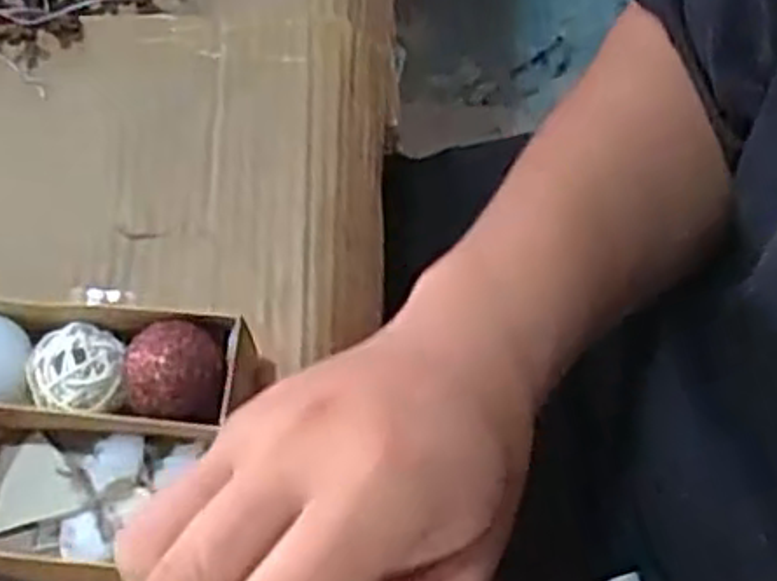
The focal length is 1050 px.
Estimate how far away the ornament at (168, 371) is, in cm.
39.6
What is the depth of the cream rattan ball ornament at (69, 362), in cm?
41.1
